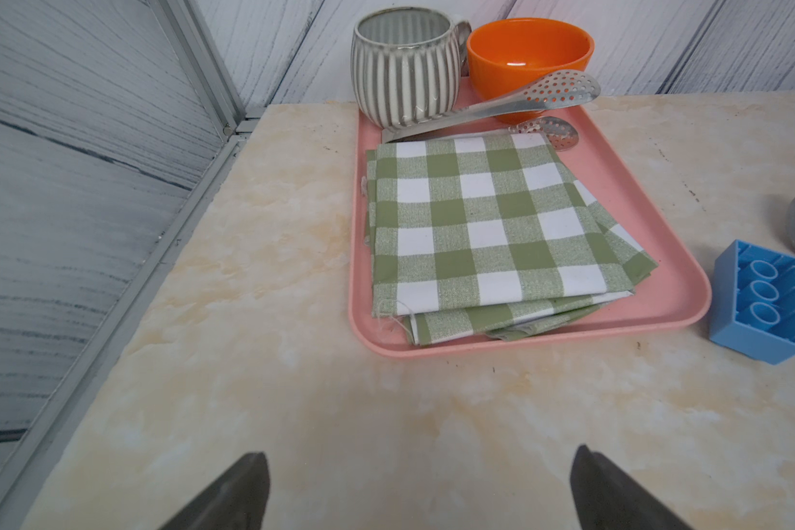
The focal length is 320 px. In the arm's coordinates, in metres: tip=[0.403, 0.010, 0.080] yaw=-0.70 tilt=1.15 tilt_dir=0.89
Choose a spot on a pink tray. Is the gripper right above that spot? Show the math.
Pink tray: pixel (489, 346)
Spot straight below the gripper: (418, 498)
Offset right in the image: about 0.040 m
Offset up in the image: about 0.064 m
Image right, in the arm's axes = (cos(yaw), sin(yaw)) = (cos(-0.70), sin(-0.70)) = (0.765, -0.644)
Image up, in the arm's axes = (-sin(yaw), cos(yaw)) = (0.644, 0.765)
Move = offset right * image right + offset up * image up = 0.040 * (0.765, -0.644) + 0.064 * (0.644, 0.765) = (0.072, 0.023) m
Goal = tip + move = (0.403, 0.010) + (0.072, 0.023) = (0.475, 0.033) m
Distance to move = sqrt(0.072^2 + 0.023^2) = 0.076 m
Lined up (within 0.02 m)? 0.076 >= 0.02, so no
